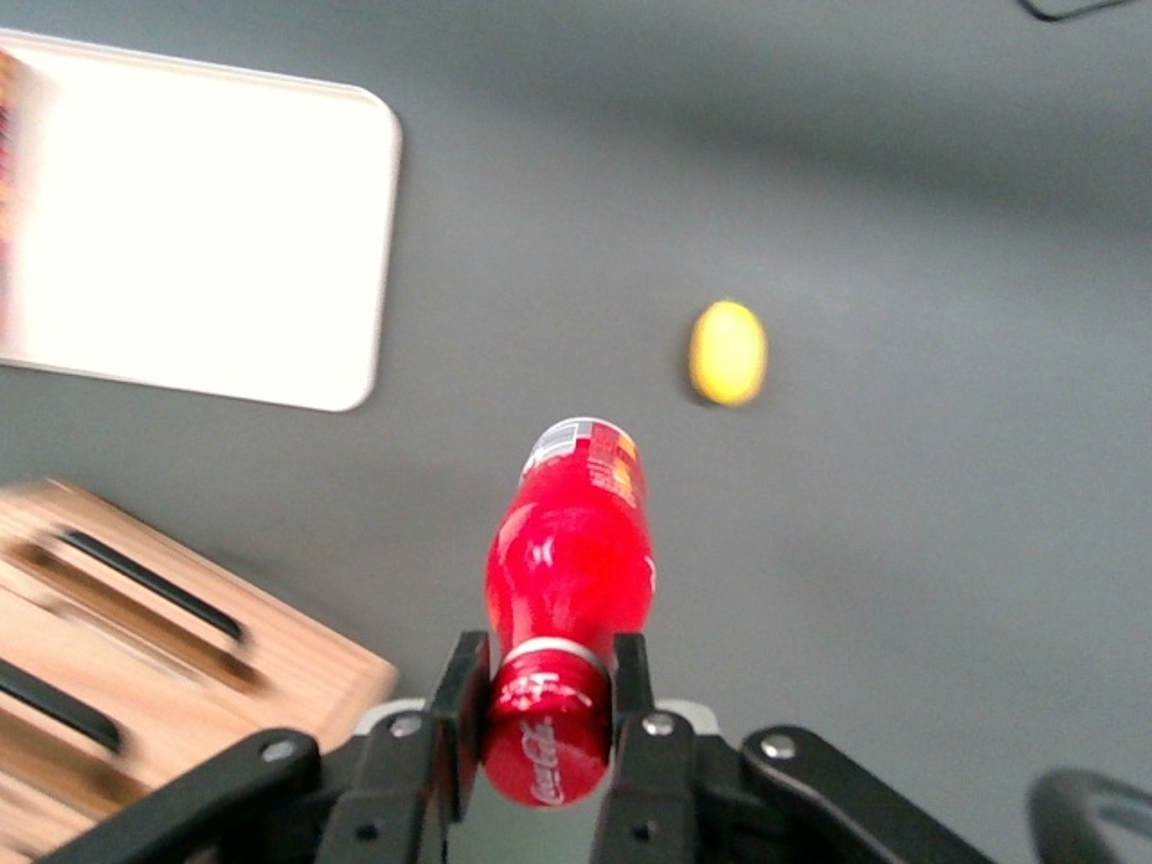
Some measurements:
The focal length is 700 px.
- What is the position of the coke bottle expressed in the camera frame? Axes: x right, y down, z forward. Answer in m.
= -0.004, 0.033, 0.171
- Give three numbers, x, y, z, in m: the position of the lemon relative to the camera, with axes x right, y down, z forward.
= 0.119, -0.066, 0.565
